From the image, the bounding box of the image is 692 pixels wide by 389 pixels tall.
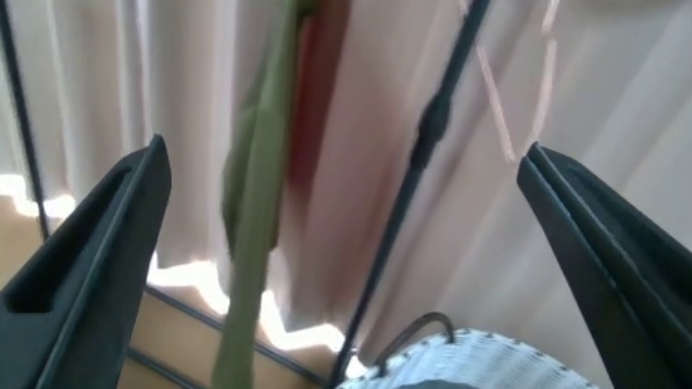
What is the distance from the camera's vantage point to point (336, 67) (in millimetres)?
755

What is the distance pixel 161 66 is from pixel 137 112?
138 mm

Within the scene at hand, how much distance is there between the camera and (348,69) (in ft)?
2.470

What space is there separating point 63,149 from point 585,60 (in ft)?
3.692

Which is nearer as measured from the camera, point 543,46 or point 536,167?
point 536,167

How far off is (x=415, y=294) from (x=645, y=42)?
2.060 feet

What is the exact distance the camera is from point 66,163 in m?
1.172

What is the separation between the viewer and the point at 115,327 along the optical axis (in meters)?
0.124

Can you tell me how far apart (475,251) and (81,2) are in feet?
2.859

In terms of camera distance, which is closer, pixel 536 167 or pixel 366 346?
pixel 536 167

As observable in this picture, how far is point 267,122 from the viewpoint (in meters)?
0.465

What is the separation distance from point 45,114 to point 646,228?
1234 millimetres

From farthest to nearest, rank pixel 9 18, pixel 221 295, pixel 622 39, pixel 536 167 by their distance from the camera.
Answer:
1. pixel 221 295
2. pixel 9 18
3. pixel 622 39
4. pixel 536 167

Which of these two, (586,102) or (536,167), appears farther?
(586,102)

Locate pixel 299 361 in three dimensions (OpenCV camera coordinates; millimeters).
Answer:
(-113, 397, 1154)

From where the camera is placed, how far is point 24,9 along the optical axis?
895 mm

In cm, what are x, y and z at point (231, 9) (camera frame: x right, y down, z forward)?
(-19.0, -30.8, 78.6)

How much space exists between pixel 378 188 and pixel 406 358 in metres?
0.305

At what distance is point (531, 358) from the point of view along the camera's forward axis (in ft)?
2.633

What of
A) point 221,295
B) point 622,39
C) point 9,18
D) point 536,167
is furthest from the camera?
point 221,295

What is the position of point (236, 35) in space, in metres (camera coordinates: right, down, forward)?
(-0.187, -0.272, 0.807)

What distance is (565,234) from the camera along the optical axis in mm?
153

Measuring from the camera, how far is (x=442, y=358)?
802 millimetres
